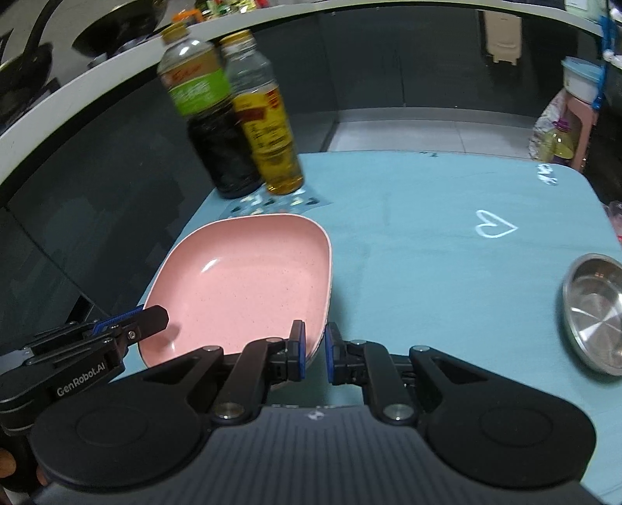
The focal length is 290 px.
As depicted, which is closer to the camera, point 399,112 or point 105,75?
point 105,75

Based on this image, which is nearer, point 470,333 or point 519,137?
point 470,333

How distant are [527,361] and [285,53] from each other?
113.2cm

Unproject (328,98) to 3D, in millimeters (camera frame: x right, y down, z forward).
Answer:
(79, -864, 1388)

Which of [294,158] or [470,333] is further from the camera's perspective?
[294,158]

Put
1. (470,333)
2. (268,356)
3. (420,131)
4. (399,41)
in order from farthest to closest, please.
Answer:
1. (420,131)
2. (399,41)
3. (470,333)
4. (268,356)

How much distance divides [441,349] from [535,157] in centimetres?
141.9

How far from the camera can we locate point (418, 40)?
1.094 m

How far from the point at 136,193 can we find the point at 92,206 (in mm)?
95

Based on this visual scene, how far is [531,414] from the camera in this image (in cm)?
4.4

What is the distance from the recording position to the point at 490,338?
19.9 centimetres

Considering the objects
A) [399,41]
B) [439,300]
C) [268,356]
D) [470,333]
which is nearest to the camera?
[268,356]

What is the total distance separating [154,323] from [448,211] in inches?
11.94

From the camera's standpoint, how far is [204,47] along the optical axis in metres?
0.256

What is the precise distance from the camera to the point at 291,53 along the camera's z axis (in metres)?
0.912

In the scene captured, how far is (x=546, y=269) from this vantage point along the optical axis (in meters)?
0.219

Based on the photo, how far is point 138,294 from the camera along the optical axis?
1.447 feet

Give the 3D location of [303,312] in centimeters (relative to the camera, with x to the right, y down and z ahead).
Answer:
(-0.7, 3.4, 18.0)

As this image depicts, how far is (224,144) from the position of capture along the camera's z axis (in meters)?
0.345

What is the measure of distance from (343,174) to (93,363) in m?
0.357

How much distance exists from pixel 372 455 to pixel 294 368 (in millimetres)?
55

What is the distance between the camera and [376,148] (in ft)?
4.506

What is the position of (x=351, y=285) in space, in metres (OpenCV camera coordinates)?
(0.035, 0.025, 0.266)
